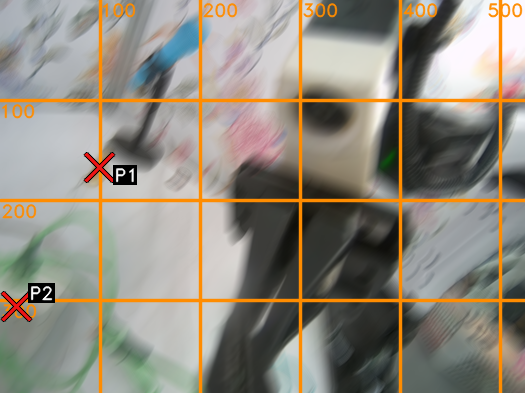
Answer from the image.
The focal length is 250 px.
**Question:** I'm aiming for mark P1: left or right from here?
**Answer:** left

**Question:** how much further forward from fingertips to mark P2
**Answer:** 5.5 cm

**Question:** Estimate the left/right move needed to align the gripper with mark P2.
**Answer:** 15.0 cm left

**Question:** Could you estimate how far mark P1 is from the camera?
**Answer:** 43.4 cm

